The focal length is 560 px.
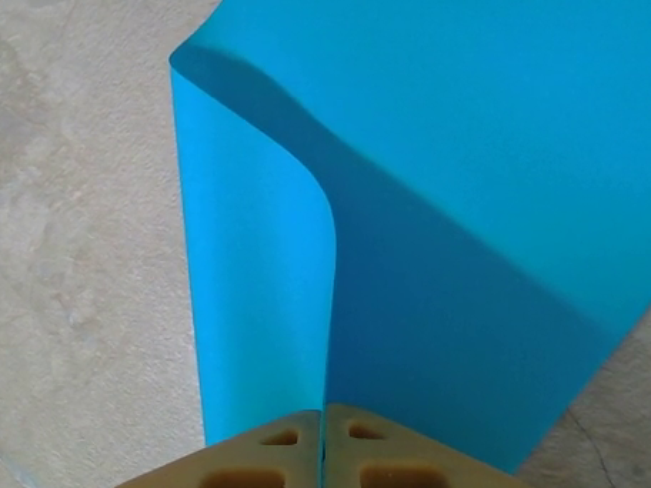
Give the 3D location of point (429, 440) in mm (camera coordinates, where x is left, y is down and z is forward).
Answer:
(-15, 28, 80)

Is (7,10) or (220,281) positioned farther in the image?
(7,10)

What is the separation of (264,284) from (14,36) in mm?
108

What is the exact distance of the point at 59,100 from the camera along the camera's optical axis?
0.14 metres

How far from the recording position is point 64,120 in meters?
0.14

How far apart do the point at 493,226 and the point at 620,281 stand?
0.02 meters

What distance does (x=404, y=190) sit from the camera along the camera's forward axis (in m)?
0.09

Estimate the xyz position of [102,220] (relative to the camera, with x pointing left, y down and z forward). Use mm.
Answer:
(52, -6, 131)

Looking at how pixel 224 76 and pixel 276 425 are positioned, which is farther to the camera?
pixel 224 76

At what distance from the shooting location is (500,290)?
84 millimetres

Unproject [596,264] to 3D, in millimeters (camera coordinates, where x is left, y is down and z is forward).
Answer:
(-38, 3, 79)

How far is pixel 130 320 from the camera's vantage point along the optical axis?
0.12 metres

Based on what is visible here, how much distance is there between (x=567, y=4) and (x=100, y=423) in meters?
0.12

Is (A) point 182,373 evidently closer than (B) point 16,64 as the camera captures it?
Yes

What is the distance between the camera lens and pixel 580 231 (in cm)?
8.0

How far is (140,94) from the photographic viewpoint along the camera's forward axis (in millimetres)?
128

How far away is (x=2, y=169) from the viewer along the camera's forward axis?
0.15 metres

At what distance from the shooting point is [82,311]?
5.18 inches

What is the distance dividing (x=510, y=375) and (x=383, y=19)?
0.06 metres

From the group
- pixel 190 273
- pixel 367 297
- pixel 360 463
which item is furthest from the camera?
pixel 190 273

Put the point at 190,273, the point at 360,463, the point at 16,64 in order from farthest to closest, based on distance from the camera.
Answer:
1. the point at 16,64
2. the point at 190,273
3. the point at 360,463

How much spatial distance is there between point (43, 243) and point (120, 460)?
0.06m

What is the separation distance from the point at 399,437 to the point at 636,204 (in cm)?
4.6
